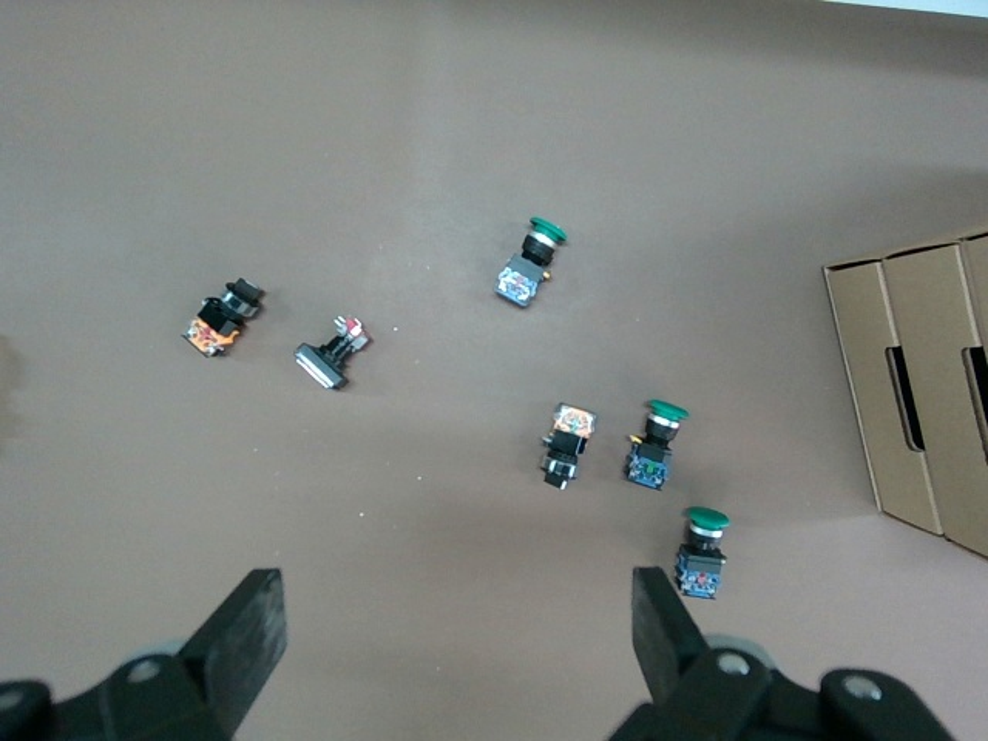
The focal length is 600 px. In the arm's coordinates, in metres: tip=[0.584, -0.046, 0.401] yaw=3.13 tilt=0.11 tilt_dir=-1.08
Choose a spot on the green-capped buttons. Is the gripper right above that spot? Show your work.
Green-capped buttons: pixel (666, 439)
Going straight down, the gripper lands at: (505, 427)
Error right in the picture: about 0.147 m
Error up in the picture: about -0.009 m
Picture right, in the arm's axes = (cos(yaw), sin(yaw)) = (cos(3.13), sin(3.13)) = (-1.000, 0.012)
Picture up, in the arm's axes = (-sin(yaw), cos(yaw)) = (-0.012, -1.000)
Move = error right * picture right + error up * picture up = 0.147 * (-1.000, 0.012) + (-0.009) * (-0.012, -1.000) = (-0.147, 0.011) m
Goal = tip + move = (0.584, -0.046) + (-0.147, 0.011) = (0.437, -0.035) m
Distance to move = sqrt((-0.147)^2 + 0.011^2) = 0.147 m
Lined up (within 0.02 m)? 0.147 >= 0.02, so no
